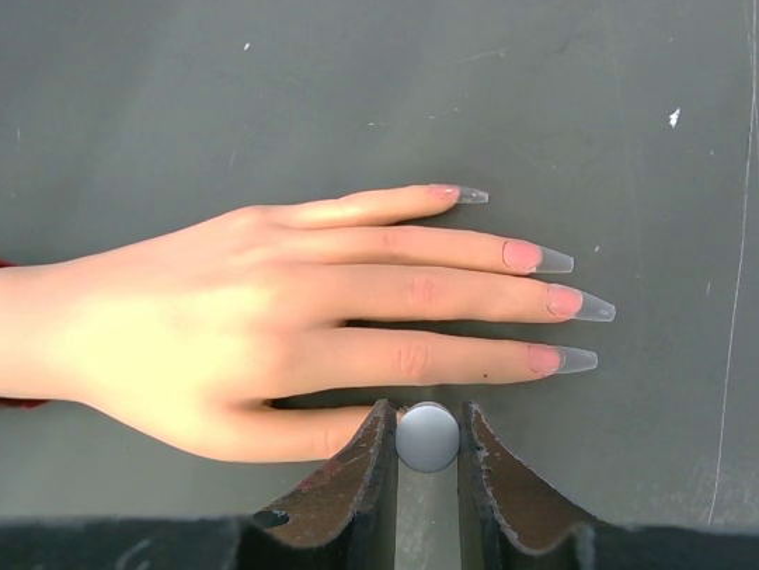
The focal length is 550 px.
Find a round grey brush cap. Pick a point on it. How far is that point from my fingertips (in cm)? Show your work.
Where the fingertips would meet: pixel (432, 413), depth: about 14.9 cm
Round grey brush cap: pixel (428, 428), depth: about 12.7 cm
Forward = object depth - fingertip depth = 12.7 - 14.9 = -2.2 cm
Right of the fingertips: about 0.0 cm
Down from the fingertips: about 0.1 cm
Total distance = sqrt(forward^2 + right^2 + down^2) = sqrt((-2.2)^2 + 0.0^2 + 0.1^2) = 2.2 cm
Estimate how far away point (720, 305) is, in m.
0.173
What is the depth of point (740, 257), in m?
0.173
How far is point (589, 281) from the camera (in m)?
0.182
